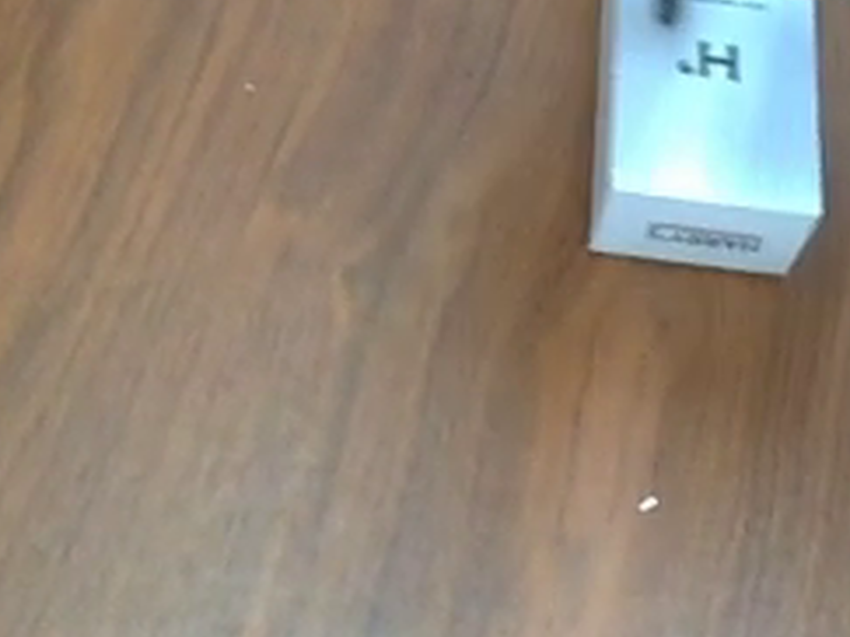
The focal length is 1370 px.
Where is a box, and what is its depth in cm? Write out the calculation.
Pixel: (711, 103)
Edges: (601, 6), (814, 15)
Size in the image = √((814 − 601)² + (15 − 6)²) = 213 px
Actual size ≈ 6.0 cm
Depth = focal length × actual size / size in the image = 1370 × 6.0 / 213 = 38.6 cm
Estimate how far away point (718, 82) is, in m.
0.366
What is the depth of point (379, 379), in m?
0.352
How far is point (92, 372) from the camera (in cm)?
33.7
